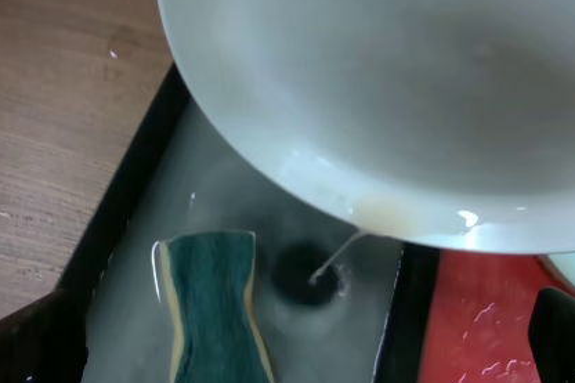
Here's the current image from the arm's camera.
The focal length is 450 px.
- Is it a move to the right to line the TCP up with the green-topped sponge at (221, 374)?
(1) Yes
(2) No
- (2) No
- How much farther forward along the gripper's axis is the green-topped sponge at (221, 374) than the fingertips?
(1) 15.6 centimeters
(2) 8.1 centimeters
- (2) 8.1 centimeters
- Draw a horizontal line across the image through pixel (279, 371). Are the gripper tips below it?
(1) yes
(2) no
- (2) no
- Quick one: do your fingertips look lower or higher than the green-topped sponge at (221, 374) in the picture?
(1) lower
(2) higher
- (2) higher
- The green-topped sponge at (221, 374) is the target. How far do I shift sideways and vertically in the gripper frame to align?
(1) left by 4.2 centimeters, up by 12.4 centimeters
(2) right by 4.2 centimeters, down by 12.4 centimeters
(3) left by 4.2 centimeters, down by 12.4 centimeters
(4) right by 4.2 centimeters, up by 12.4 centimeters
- (3) left by 4.2 centimeters, down by 12.4 centimeters
